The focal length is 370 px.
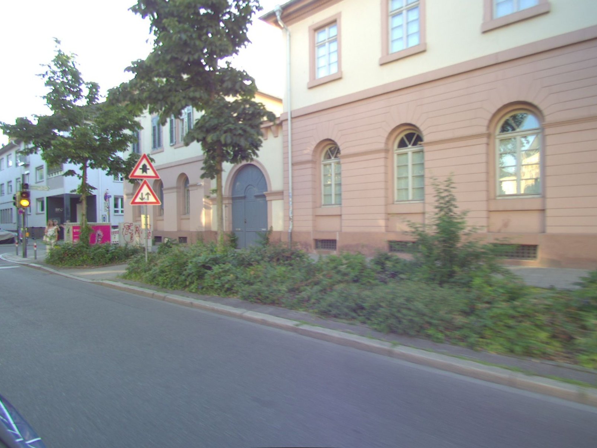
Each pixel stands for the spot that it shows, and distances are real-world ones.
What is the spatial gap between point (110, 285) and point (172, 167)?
11.9m

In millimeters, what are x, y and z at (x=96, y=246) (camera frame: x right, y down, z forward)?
(-9079, 1004, 16736)

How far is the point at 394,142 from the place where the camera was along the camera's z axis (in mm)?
12192

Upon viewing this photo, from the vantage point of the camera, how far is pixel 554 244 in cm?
900

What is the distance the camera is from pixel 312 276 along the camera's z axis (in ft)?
25.5

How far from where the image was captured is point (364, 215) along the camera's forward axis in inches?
495

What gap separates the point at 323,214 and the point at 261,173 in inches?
172

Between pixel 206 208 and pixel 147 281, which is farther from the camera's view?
pixel 206 208

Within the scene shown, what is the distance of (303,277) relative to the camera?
301 inches

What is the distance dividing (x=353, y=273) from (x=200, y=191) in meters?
13.7

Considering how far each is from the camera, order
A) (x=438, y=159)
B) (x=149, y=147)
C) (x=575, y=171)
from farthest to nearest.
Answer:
(x=149, y=147) → (x=438, y=159) → (x=575, y=171)

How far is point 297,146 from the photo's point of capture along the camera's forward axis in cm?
1452

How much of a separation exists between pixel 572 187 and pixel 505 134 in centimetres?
219

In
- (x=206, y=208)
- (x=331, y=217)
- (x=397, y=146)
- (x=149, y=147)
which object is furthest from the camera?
(x=149, y=147)

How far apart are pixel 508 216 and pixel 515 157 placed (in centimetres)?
157

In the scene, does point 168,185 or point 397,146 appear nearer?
point 397,146

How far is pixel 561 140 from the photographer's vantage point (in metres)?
8.96

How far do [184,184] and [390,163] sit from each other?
1257cm

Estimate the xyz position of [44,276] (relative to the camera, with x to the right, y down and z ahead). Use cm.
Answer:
(-825, 165, 1208)

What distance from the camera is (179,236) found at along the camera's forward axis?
20142 mm

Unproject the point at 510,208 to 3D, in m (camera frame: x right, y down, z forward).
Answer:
(5.61, -0.40, 9.85)

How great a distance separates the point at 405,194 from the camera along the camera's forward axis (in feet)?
39.9
